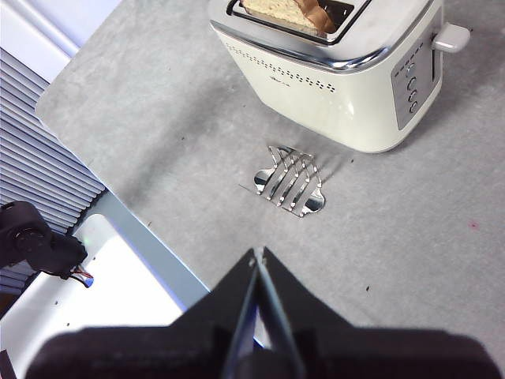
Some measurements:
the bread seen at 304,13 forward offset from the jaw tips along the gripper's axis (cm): 26.7
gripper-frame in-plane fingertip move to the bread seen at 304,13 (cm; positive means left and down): [-4.2, -10.3]
